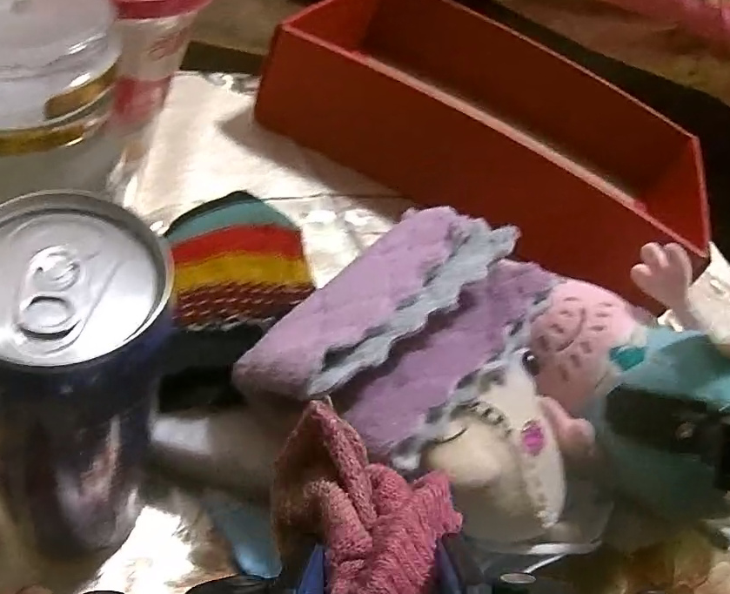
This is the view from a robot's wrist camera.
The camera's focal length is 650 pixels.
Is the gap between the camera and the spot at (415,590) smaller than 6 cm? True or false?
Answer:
false
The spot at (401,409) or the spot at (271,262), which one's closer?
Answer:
the spot at (401,409)
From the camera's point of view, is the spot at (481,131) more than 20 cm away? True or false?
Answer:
true
